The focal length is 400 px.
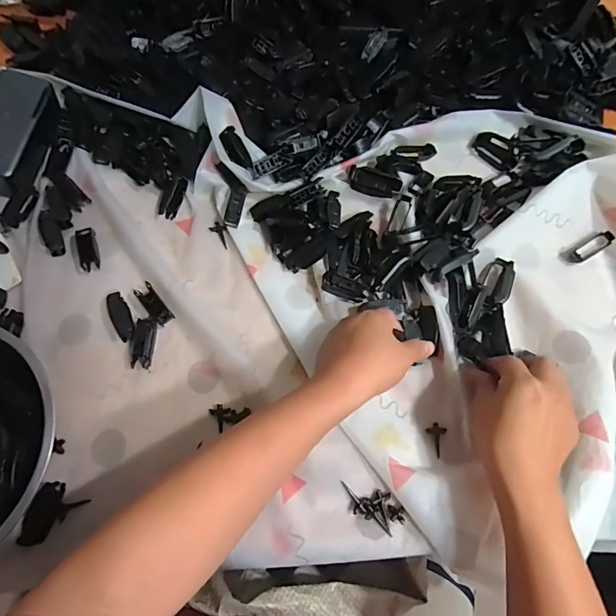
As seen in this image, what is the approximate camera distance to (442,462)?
1.193ft

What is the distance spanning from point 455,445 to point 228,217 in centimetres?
32.0

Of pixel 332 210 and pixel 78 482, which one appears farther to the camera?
pixel 332 210

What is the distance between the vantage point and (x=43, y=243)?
426mm

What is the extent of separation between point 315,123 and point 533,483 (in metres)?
0.411

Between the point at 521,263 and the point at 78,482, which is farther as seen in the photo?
the point at 521,263

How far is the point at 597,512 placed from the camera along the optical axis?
341mm

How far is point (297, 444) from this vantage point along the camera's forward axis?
0.291 m

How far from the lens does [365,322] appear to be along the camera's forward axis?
0.349 metres

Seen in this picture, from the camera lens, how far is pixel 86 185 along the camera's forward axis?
450 mm

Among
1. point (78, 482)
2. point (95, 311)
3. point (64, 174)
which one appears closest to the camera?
point (78, 482)

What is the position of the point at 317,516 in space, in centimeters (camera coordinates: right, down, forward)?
(0.8, 18.3, 35.4)

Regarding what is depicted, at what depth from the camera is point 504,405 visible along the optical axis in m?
0.317

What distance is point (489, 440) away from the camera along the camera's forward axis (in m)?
0.317

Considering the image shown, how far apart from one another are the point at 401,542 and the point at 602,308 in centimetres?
31.1

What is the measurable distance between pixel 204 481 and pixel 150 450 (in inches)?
5.48

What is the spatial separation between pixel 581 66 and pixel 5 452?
73.4cm

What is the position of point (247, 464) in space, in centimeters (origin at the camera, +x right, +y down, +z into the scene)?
(-4.0, 10.5, 27.1)

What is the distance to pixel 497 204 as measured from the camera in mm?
445

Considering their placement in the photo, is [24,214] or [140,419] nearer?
[140,419]

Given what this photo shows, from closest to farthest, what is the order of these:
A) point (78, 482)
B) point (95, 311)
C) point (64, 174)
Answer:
point (78, 482) → point (95, 311) → point (64, 174)

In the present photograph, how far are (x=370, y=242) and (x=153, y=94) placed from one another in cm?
30.6

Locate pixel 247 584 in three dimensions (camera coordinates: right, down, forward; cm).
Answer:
(-6.2, 28.1, 41.0)
